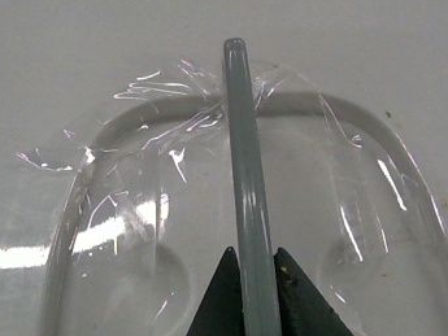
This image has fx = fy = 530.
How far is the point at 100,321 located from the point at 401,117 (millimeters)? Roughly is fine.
106 mm

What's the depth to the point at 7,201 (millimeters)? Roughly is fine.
139 mm

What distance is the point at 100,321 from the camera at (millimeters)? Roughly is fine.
123 mm

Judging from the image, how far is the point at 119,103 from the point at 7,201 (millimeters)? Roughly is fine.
45 mm

